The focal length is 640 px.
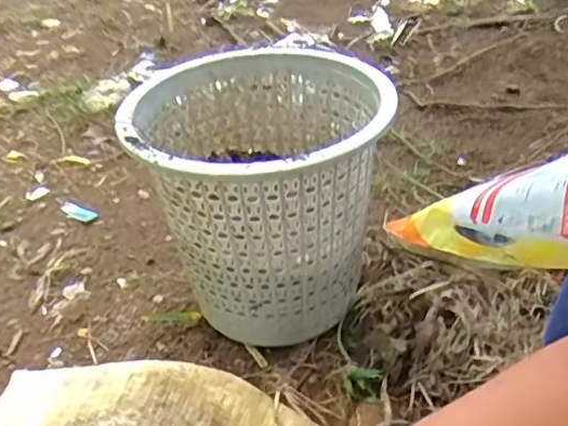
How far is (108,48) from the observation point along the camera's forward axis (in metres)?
1.57

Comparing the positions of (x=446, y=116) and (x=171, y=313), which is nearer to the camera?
(x=171, y=313)

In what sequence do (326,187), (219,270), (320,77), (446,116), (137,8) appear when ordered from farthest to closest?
(137,8) > (446,116) > (320,77) > (219,270) > (326,187)

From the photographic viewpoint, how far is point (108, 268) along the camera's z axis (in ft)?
3.05

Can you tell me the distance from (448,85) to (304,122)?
596mm

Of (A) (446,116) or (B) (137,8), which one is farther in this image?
(B) (137,8)

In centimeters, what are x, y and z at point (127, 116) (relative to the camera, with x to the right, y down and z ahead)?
(-16.7, -10.3, 68.8)

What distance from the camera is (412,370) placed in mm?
738

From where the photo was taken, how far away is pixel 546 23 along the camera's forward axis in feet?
4.64

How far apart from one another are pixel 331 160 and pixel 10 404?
0.46m

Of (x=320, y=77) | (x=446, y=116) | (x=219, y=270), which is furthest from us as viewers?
(x=446, y=116)

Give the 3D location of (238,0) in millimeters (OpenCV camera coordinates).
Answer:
(-122, -573, 1729)

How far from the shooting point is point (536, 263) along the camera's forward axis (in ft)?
2.44

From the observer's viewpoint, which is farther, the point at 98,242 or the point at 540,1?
the point at 540,1

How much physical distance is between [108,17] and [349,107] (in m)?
1.13

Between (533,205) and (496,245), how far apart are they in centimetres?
6.7

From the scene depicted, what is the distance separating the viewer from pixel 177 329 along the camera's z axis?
32.66 inches

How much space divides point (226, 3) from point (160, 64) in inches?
14.01

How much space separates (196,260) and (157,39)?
1.00 m

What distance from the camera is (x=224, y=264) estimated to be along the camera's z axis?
2.272ft

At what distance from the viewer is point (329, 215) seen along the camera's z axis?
0.67 m

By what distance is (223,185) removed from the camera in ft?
2.01

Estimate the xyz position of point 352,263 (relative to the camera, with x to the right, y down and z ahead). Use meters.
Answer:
(0.082, 0.061, 0.765)
